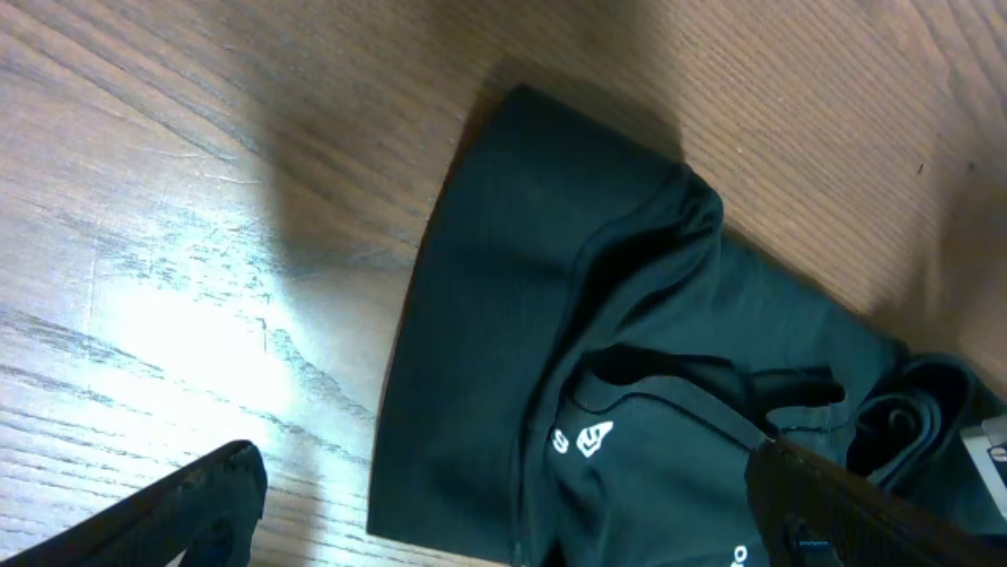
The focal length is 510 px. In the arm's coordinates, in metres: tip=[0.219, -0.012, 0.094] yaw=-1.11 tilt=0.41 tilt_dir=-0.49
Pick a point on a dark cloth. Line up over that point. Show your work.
Dark cloth: pixel (595, 315)
Where the gripper would land: (412, 315)
Gap right in the picture ≈ 0.073 m
Gap up in the picture ≈ -0.005 m
Picture right, in the arm's axes = (cos(yaw), sin(yaw)) = (cos(-1.11), sin(-1.11)) = (0.445, -0.896)
Picture up, in the arm's axes = (-sin(yaw), cos(yaw)) = (0.896, 0.445)
Move = gap right * picture right + gap up * picture up = 0.073 * (0.445, -0.896) + (-0.005) * (0.896, 0.445) = (0.028, -0.068) m
New position = tip + move = (0.219, -0.012) + (0.028, -0.068) = (0.247, -0.080) m
Distance to move = sqrt(0.028^2 + (-0.068)^2) = 0.074 m
Lined up to begin with (within 0.02 m)? 0.074 >= 0.02, so no
